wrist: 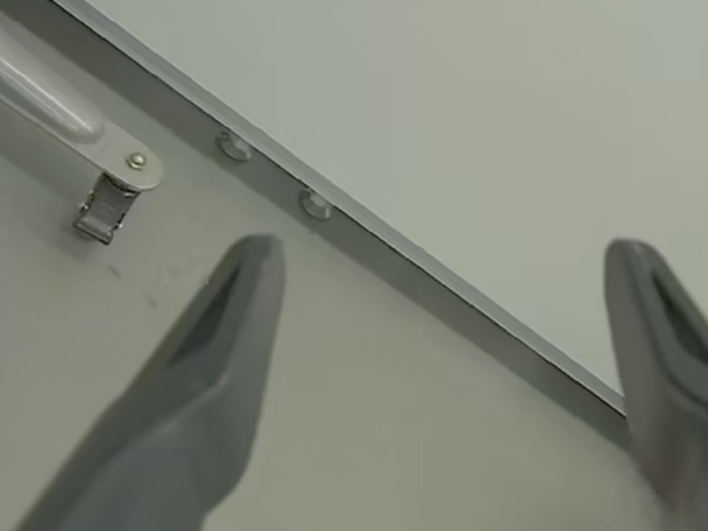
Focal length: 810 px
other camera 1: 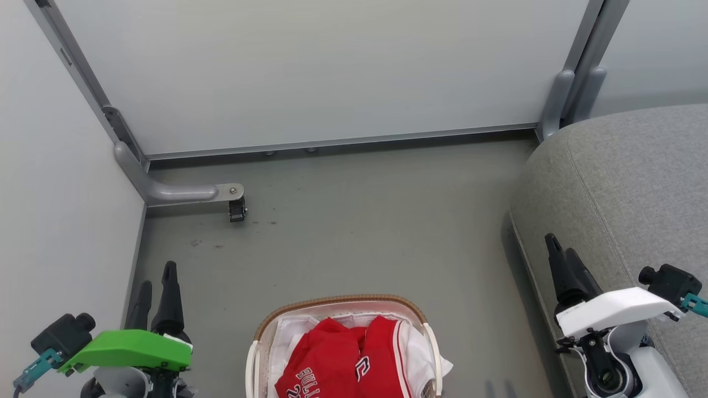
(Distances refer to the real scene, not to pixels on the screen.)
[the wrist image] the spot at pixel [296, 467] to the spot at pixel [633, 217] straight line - 37.1 centimeters
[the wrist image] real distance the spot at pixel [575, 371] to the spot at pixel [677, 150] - 29.6 centimeters
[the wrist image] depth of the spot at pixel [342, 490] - 68.9 centimeters
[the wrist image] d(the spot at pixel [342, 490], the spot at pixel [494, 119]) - 34.2 centimeters
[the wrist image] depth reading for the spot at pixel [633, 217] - 72.0 centimeters
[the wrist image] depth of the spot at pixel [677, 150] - 66.6 centimeters
